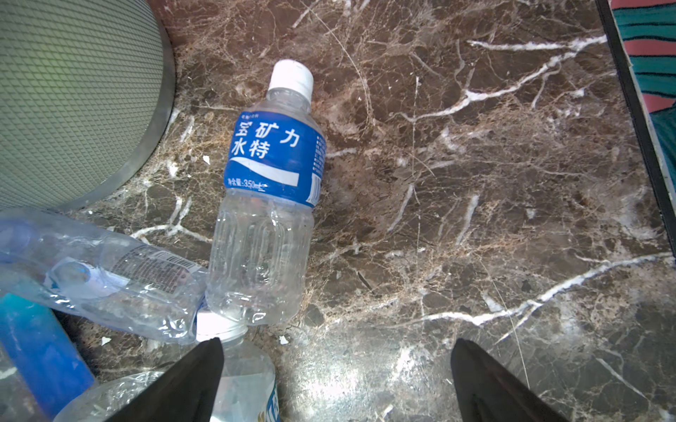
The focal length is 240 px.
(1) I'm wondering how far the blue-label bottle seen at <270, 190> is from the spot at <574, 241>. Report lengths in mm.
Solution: ~238 mm
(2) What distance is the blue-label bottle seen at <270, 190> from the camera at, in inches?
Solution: ~5.5 in
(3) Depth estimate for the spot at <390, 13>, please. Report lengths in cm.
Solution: ~21.2 cm
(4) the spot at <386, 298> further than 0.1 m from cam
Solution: Yes
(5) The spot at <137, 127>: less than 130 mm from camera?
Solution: No
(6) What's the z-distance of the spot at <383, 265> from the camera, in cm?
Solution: ~19.4 cm
